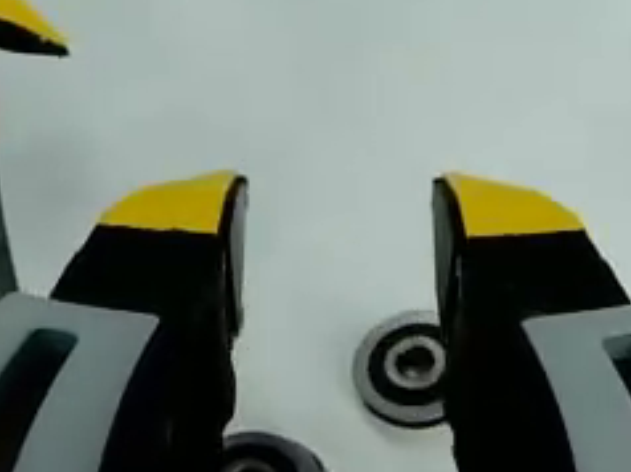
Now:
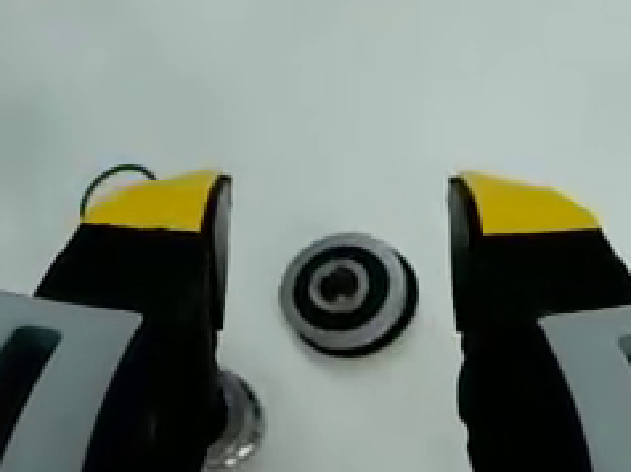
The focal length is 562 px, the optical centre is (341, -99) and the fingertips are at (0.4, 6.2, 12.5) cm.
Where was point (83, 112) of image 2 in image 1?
[116, 149]
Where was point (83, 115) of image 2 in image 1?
[116, 151]
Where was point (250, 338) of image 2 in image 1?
[316, 408]
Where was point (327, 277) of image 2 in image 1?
[402, 353]
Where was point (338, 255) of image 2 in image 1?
[412, 332]
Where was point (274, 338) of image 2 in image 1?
[343, 408]
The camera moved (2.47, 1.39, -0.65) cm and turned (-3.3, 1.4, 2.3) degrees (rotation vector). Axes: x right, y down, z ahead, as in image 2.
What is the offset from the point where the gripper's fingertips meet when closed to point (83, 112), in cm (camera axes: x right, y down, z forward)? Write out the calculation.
Same point in image 1: (116, 149)
Lens distortion: too large to triangulate
Depth ≈ 26.8 cm
Right of the camera ≈ -14.0 cm
Down from the camera ≈ 11.5 cm
From the fingertips = (right, down, depth) − fingertips = (-14.0, 11.5, 26.8) − (0.4, 6.2, 12.5) = (-14.4, 5.3, 14.3) cm
Would the fingertips close on that exact spot? no
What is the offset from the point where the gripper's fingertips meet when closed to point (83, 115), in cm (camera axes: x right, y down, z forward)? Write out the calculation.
Same point in image 1: (116, 151)
Lens distortion: too large to triangulate
Depth ≈ 26.6 cm
Right of the camera ≈ -14.0 cm
Down from the camera ≈ 11.6 cm
From the fingertips = (right, down, depth) − fingertips = (-14.0, 11.6, 26.6) − (0.4, 6.2, 12.5) = (-14.4, 5.4, 14.1) cm
Would the fingertips close on that exact spot? no
